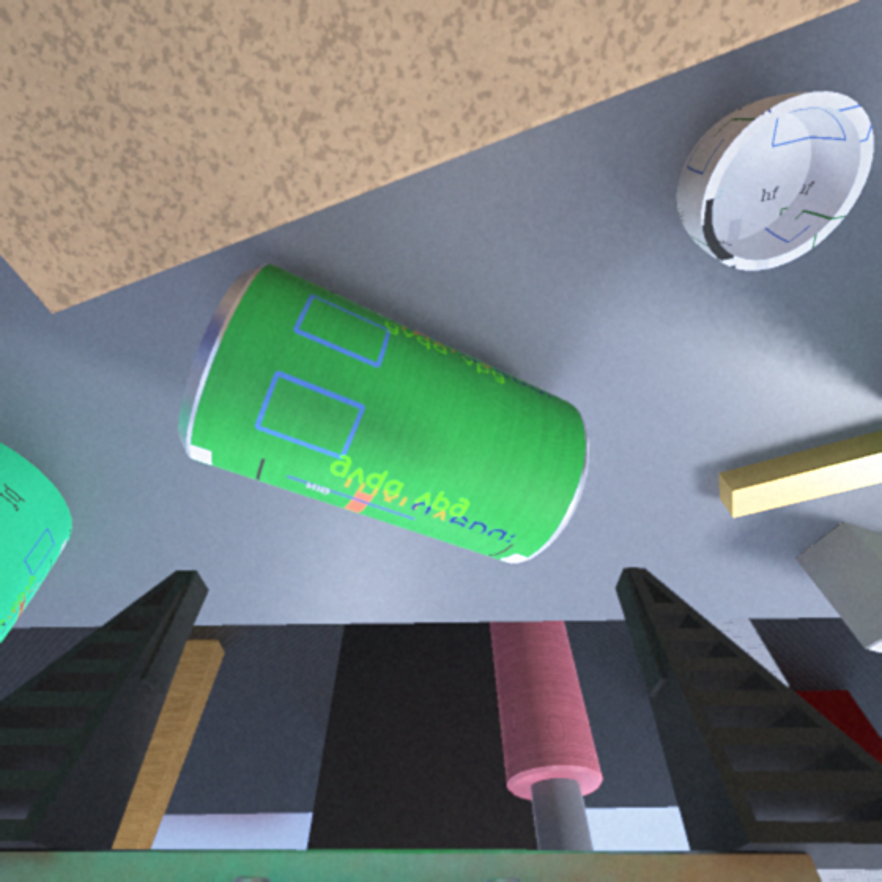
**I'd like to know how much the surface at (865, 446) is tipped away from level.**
Approximately 90°

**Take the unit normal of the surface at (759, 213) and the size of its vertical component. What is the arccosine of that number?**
Approximately 0°

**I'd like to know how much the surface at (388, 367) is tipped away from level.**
Approximately 60°

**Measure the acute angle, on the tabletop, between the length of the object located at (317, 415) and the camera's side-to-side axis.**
Approximately 27°

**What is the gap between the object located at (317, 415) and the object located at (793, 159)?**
Approximately 6 cm

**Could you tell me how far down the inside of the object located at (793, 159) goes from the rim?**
Approximately 2 cm

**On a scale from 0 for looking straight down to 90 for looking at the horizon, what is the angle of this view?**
Approximately 37°

